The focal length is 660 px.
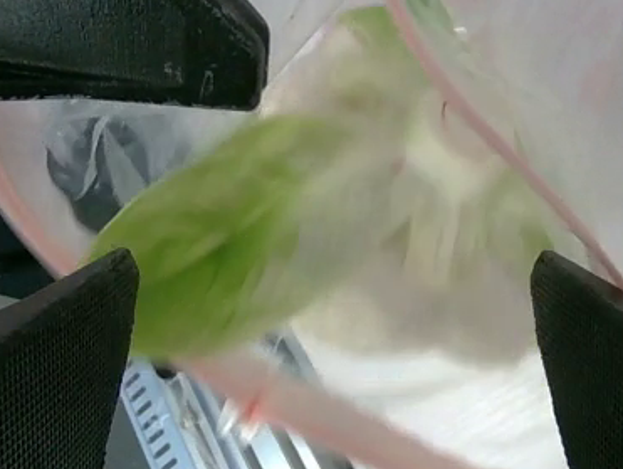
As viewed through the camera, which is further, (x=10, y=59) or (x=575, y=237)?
(x=575, y=237)

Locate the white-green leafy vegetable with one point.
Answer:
[326, 214]

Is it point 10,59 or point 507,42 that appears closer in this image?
point 10,59

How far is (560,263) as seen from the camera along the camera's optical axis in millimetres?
128

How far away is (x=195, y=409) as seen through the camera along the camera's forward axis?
1.471 feet

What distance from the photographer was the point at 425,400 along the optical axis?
35.0 centimetres

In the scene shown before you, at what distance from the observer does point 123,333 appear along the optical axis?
0.127m

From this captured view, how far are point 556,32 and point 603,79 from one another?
0.111ft

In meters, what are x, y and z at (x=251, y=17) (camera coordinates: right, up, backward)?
(-0.011, 0.040, -0.119)

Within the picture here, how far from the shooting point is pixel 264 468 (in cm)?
41.2

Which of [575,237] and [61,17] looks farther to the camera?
[575,237]

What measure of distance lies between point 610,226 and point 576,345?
199mm

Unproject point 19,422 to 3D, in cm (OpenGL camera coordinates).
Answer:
(-3.9, -2.5, -8.9)

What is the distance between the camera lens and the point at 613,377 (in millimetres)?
102

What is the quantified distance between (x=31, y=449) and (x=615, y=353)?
0.087m

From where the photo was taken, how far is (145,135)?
0.470m

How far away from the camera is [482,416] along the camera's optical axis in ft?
1.084
